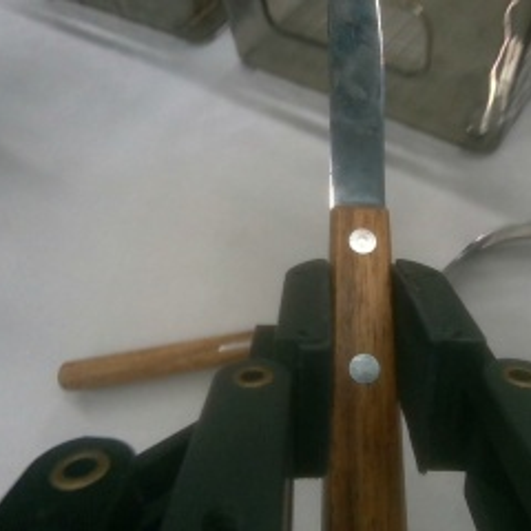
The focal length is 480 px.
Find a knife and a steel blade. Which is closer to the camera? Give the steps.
Knife: pixel (366, 454), depth ≈ 7.4 cm
Steel blade: pixel (355, 45), depth ≈ 10.7 cm
Compare the depths: 7.4 < 10.7
Closer: knife
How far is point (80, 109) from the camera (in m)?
0.263
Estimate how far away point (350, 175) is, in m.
0.105
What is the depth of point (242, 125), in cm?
24.3
